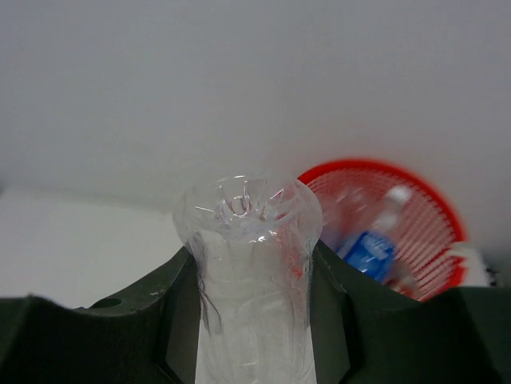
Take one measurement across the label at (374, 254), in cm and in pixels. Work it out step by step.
Physical span ≈ 5.4 cm
Opposite edges: (354, 242), (390, 264)
Apparent span = √((390 − 354)² + (264 − 242)²) = 42 px
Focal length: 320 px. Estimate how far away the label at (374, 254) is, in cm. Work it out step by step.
Distance = focal length × physical span / apparent span = 320 × 5.4 / 42 = 41.1 cm
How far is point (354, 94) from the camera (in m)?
0.429
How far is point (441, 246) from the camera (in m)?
0.427
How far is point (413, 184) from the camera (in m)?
0.478
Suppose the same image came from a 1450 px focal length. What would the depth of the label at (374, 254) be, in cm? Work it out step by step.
Distance = focal length × physical span / apparent span = 1450 × 5.4 / 42 = 186.4 cm
